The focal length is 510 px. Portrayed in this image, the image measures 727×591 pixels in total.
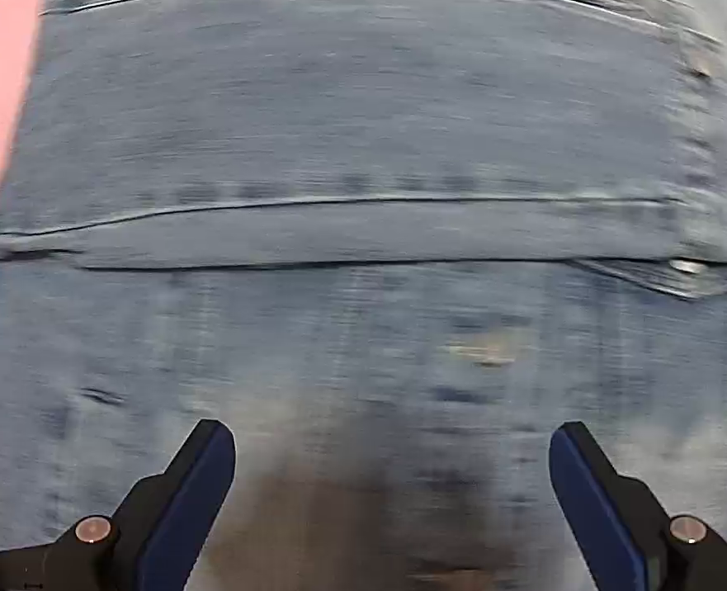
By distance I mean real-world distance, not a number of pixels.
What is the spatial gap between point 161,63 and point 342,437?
8.59 inches

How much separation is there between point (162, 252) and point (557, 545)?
0.754 ft

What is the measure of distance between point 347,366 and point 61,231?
0.169 meters

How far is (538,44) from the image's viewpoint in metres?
0.232

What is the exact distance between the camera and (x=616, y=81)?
8.99 inches

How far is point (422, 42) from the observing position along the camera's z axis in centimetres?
23.4

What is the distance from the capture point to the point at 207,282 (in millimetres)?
229

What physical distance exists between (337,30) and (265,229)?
11.1 centimetres

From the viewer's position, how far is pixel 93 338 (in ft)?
0.750

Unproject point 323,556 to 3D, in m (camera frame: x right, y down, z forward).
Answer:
(-0.019, 0.118, 0.208)

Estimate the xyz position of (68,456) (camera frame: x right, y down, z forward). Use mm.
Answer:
(-154, 82, 221)

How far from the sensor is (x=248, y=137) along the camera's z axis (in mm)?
234

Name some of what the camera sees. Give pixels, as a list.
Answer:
- blue denim jacket (406, 176)

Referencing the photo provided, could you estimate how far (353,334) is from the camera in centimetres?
22.2

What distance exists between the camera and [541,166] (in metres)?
0.224
